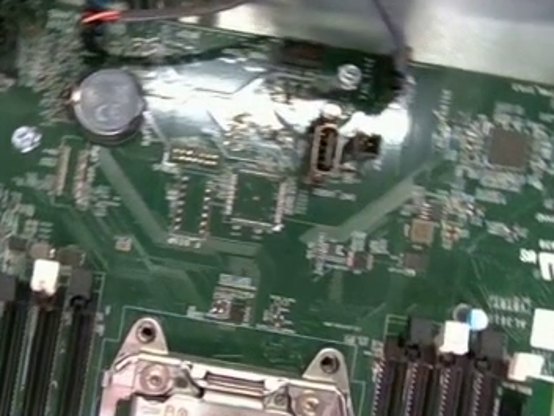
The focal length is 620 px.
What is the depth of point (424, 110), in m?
0.190
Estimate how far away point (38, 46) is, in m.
0.191
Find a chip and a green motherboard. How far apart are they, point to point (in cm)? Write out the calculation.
Chip: at (509, 146), depth ≈ 19.0 cm
Green motherboard: at (463, 233), depth ≈ 18.9 cm
Gap across the image ≈ 3.0 cm
Depth gap = 19.0 - 18.9 = 0.1 cm
Distance = sqrt(gap across the image^2 + depth gap^2) = sqrt(3.0^2 + 0.1^2) = 3.0 cm
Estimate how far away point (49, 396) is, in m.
0.185
